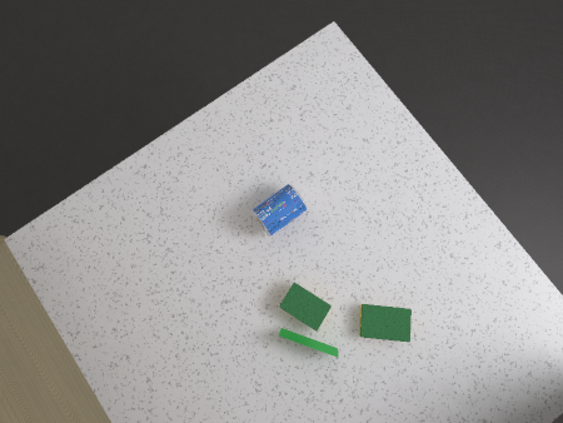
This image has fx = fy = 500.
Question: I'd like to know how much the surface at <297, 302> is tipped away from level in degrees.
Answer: 0

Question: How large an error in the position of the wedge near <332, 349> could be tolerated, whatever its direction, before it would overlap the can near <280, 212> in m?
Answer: 0.203

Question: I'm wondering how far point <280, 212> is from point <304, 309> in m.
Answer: 0.218

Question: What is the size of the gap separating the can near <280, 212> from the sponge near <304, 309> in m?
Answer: 0.114

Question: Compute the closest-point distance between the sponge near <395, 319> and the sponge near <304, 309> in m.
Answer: 0.068

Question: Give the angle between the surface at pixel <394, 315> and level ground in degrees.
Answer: 0

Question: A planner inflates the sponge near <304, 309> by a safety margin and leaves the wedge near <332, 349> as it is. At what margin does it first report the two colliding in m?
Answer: 0.021

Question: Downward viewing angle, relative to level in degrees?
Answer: 80

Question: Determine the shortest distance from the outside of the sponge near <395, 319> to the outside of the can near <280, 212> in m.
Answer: 0.240

